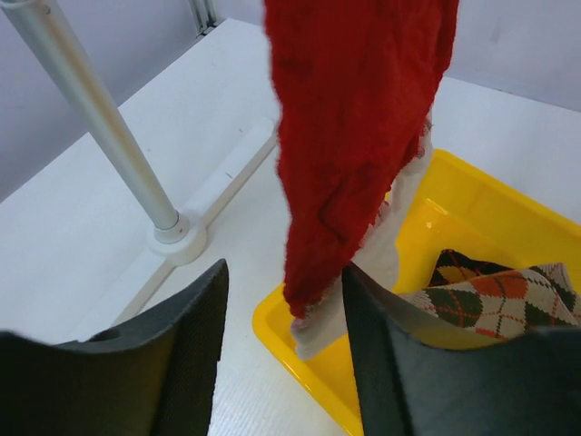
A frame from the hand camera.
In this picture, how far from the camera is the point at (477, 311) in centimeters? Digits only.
23.9

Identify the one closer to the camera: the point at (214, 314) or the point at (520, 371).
point at (520, 371)

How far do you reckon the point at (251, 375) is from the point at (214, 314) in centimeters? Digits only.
20.6

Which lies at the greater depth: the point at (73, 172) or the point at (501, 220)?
point at (73, 172)

